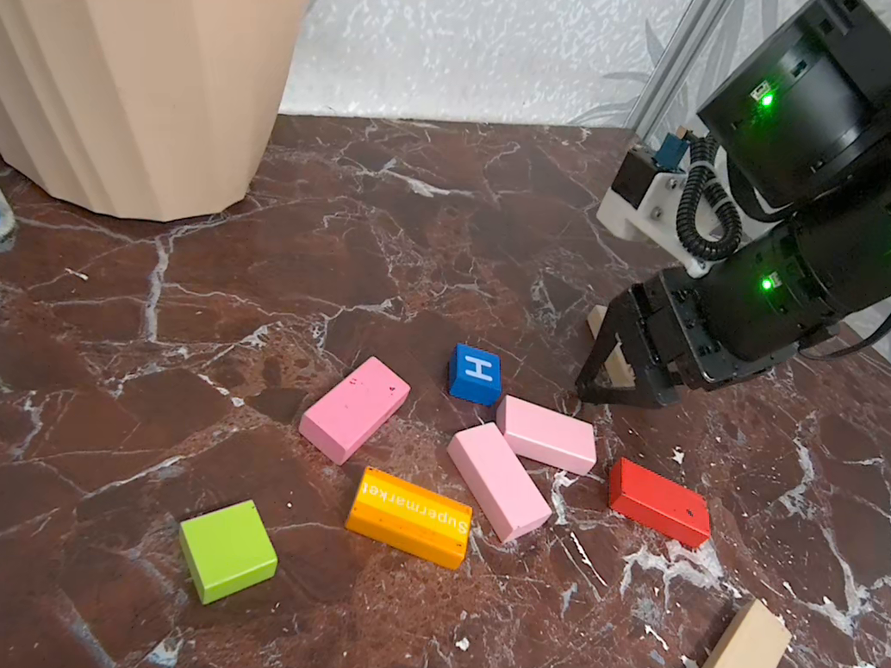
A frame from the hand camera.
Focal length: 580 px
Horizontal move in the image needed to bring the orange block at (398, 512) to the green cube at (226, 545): left.
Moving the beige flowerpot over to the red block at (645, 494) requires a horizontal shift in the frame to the right.
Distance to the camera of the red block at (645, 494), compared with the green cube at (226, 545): farther.
